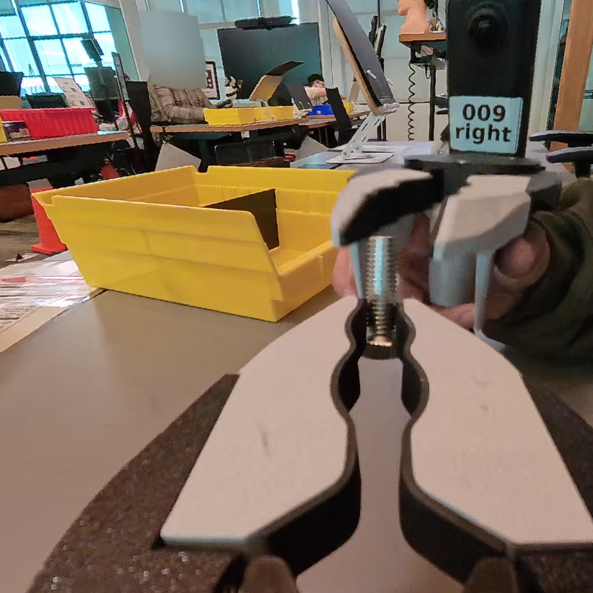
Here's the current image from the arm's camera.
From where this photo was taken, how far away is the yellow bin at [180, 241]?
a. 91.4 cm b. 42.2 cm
b
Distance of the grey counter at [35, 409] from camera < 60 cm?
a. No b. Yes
b
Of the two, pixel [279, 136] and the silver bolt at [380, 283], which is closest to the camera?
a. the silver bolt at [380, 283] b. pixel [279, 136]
a
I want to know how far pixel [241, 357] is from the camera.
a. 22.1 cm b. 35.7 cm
b
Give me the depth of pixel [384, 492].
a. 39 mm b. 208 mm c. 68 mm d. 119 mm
b
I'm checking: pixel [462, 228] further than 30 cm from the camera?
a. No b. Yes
a
